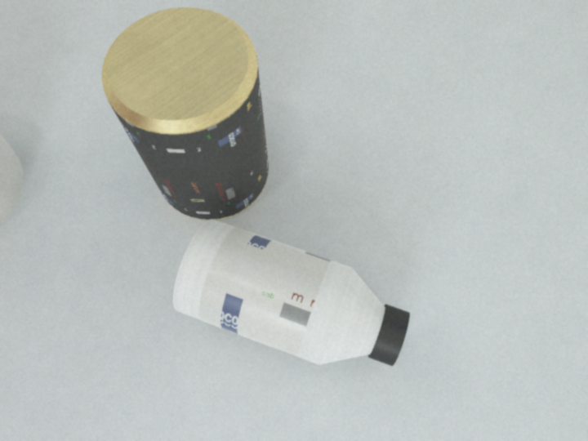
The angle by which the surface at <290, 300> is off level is 13 deg.
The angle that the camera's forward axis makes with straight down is 22 deg.
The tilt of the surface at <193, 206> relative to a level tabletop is 90 deg.
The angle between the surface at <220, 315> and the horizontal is 60 deg.
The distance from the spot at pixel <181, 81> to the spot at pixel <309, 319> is 128mm.
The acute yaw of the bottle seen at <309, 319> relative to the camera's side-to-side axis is 20 deg.
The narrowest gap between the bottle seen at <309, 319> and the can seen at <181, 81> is 12mm.
